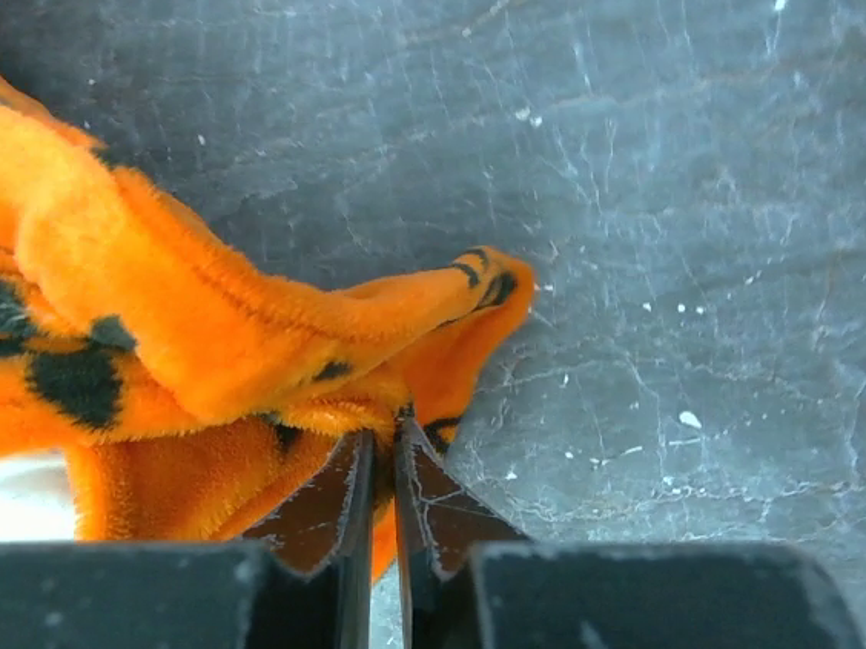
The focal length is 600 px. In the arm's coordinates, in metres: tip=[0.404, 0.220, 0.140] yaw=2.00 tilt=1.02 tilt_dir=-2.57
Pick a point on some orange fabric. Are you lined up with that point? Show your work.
Orange fabric: pixel (80, 318)
Where the gripper would land if lowered vertically: (450, 438)
Offset right in the image ≈ -0.073 m
Offset up in the image ≈ 0.030 m
Image right, in the arm's axes = (cos(yaw), sin(yaw)) = (cos(2.00), sin(2.00)) = (-0.416, 0.909)
Image up, in the arm's axes = (-sin(yaw), cos(yaw)) = (-0.909, -0.416)
Move = offset right · image right + offset up · image up = -0.073 · (-0.416, 0.909) + 0.030 · (-0.909, -0.416) = (0.003, -0.079) m
Target = tip + move = (0.404, 0.220) + (0.003, -0.079) = (0.407, 0.141) m
Length of the move = √(0.003² + (-0.079)²) = 0.079 m
Lined up (within 0.02 m)? 0.079 ≥ 0.02, so no
